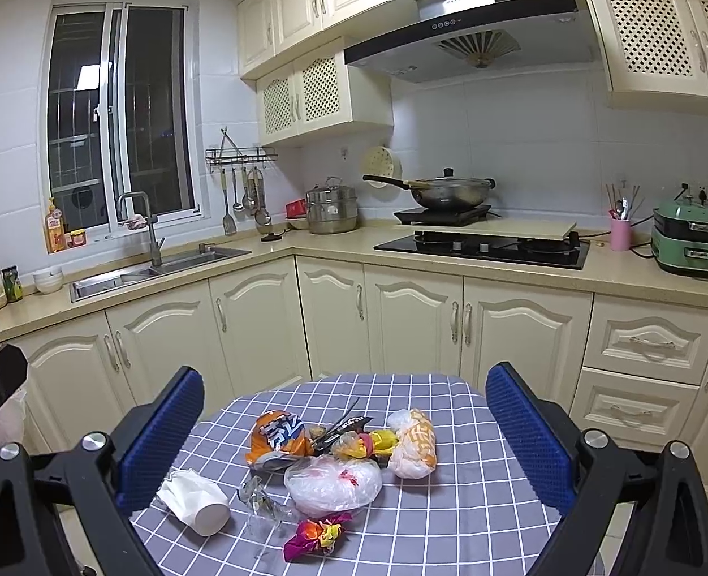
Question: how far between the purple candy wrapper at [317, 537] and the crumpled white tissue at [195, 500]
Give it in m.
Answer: 0.139 m

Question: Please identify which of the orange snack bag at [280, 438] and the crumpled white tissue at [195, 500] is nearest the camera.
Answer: the crumpled white tissue

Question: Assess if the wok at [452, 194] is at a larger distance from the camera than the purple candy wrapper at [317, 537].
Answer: yes

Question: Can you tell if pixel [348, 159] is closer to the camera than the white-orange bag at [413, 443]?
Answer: no

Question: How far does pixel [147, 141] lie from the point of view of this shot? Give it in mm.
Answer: 1527 mm

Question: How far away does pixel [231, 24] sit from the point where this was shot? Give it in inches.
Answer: 63.0 in

